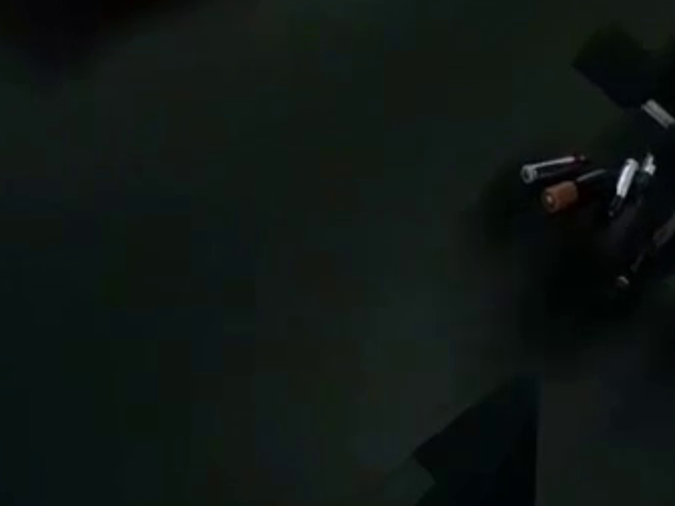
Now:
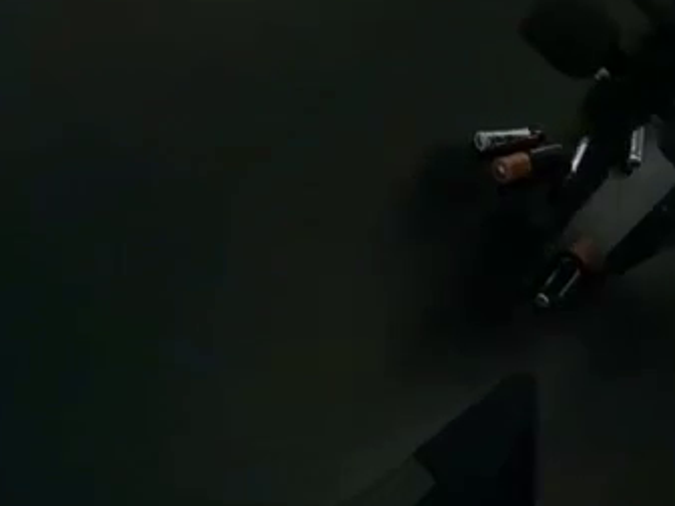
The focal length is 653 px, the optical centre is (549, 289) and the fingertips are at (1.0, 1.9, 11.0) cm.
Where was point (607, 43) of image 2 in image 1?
[659, 72]
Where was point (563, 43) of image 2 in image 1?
[616, 74]
